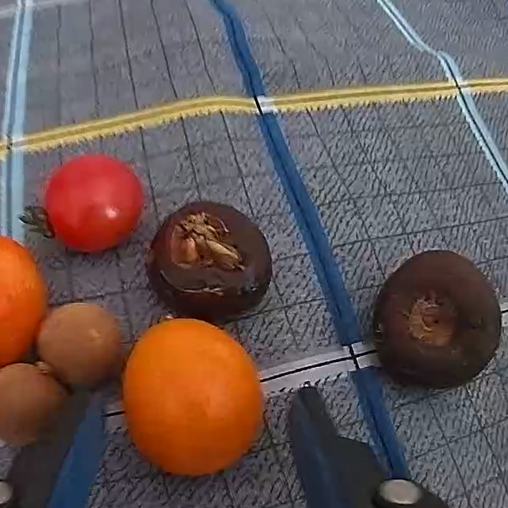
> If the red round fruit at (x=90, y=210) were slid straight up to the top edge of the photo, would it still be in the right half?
No.
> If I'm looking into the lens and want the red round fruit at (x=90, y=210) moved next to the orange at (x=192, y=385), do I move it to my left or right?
Left.
